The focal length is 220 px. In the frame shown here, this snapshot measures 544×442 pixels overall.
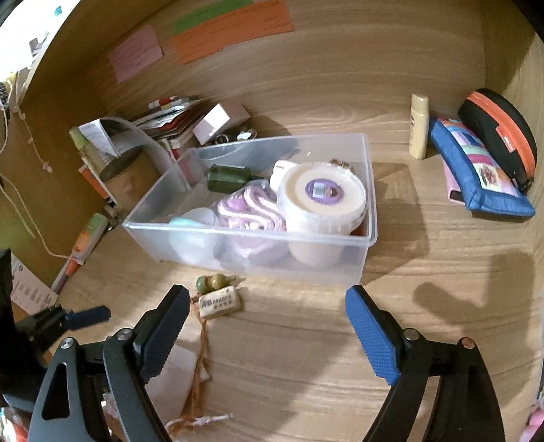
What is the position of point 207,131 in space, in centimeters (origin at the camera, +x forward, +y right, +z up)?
(32.9, -10.3, 14.4)

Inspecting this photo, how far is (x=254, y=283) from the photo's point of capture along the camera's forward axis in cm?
21.6

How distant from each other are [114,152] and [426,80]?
47.9 cm

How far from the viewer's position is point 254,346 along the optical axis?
169 mm

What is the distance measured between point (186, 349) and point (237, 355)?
0.055m

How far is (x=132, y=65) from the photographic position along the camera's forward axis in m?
0.311

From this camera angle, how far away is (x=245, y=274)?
0.741 feet

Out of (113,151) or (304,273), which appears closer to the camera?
(304,273)

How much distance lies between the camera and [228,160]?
317 mm

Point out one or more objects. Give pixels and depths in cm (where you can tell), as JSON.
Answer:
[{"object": "dark green bottle", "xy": [228, 177], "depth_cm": 29.2}, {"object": "clear plastic bin", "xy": [361, 256]}, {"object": "bead charm", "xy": [212, 283], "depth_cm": 21.4}, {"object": "small eraser", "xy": [220, 302], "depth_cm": 19.8}, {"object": "white tub", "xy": [321, 199], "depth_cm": 15.9}]

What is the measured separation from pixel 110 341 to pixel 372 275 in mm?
203

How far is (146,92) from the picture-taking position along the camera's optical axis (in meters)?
0.360

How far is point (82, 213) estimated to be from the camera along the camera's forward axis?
14.14 inches

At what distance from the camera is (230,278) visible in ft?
0.739

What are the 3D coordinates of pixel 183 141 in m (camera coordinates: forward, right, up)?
(0.329, -0.143, 0.130)

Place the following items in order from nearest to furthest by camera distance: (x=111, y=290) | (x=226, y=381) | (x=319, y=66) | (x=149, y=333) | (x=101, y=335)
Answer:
1. (x=149, y=333)
2. (x=226, y=381)
3. (x=101, y=335)
4. (x=111, y=290)
5. (x=319, y=66)

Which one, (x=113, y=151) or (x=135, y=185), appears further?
(x=135, y=185)

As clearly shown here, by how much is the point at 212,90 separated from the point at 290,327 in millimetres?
387
